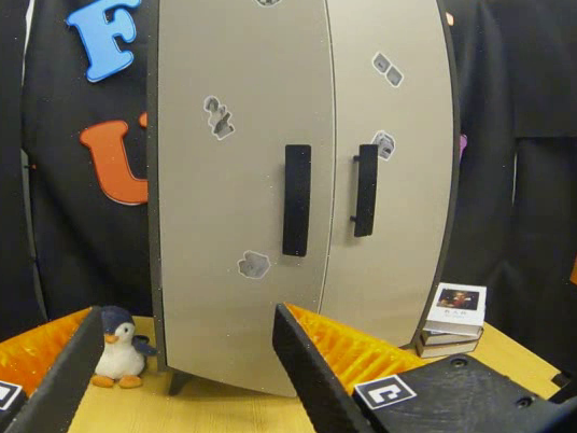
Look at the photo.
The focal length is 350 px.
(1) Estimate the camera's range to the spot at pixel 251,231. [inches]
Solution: Around 18.6 in.
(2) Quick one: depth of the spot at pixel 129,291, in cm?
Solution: Its depth is about 111.3 cm.
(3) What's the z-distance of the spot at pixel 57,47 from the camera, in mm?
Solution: It's 803 mm away.
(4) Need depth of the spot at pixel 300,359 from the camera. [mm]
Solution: 126 mm from the camera.
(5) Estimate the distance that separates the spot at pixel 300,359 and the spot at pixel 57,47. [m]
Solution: About 1.213 m apart.
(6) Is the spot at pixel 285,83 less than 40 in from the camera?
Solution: Yes.
